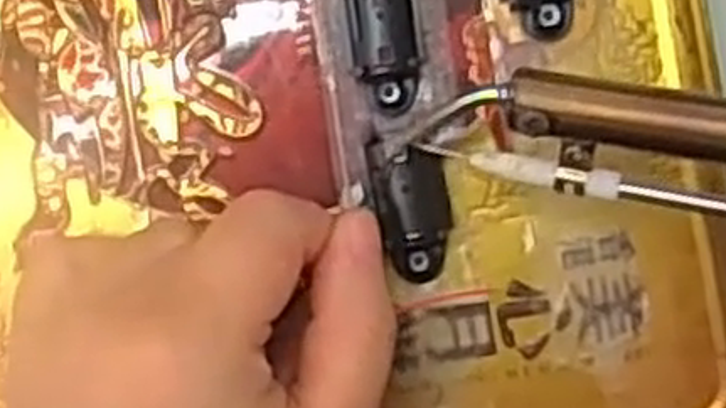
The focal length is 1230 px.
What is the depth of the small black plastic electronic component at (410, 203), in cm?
28.0
